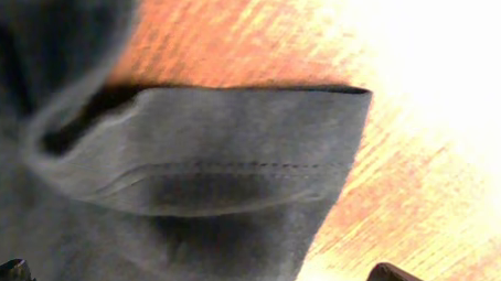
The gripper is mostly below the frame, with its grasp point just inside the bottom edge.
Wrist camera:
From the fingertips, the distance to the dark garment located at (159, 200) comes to 0.9 inches.
